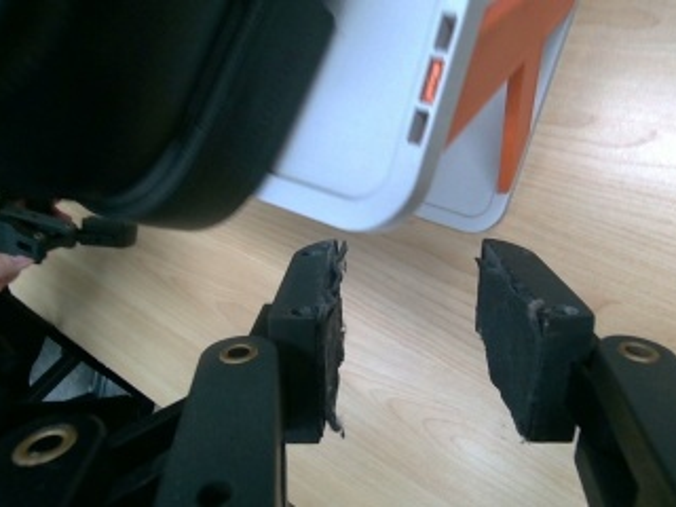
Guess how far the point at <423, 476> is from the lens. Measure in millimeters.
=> ~324 mm.
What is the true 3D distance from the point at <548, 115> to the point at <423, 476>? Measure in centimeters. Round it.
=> ~26 cm.
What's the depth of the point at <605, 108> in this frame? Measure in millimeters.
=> ~251 mm.
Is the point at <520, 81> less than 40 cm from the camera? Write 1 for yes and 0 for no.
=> 1
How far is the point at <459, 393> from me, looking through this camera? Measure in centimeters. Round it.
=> ~31 cm.
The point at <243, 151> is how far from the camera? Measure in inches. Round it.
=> ~6 in.
